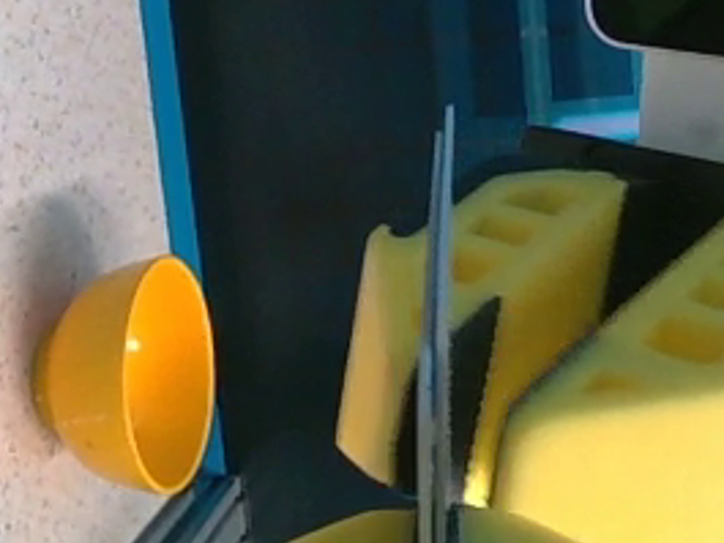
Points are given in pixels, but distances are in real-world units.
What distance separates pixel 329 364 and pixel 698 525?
63.4cm

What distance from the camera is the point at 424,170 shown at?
709mm

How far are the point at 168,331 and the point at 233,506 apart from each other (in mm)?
259

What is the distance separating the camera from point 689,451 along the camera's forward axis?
0.388ft

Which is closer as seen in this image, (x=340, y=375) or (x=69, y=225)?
(x=69, y=225)

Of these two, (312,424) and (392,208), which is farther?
(312,424)

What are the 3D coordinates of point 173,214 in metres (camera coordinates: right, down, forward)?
(-0.122, -0.038, 0.703)

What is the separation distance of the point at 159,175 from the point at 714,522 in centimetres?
57.7

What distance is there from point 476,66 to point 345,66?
8.8 centimetres

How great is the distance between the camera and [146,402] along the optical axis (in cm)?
53.2

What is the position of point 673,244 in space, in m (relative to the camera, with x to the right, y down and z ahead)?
(0.053, -0.005, 0.180)

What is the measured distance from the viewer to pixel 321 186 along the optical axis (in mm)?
725

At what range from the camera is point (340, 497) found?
0.77 meters

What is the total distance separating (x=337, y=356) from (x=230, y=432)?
98mm

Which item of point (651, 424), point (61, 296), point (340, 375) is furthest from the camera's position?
point (340, 375)

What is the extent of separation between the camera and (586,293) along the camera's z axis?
0.16 meters

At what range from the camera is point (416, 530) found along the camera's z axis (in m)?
0.09

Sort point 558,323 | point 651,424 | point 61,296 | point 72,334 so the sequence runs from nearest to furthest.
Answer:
1. point 651,424
2. point 558,323
3. point 72,334
4. point 61,296

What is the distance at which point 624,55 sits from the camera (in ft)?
2.18

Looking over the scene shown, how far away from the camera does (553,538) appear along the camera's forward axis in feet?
0.28

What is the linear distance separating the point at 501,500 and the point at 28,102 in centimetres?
44.3

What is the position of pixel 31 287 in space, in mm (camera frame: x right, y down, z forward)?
(-154, 7, 509)
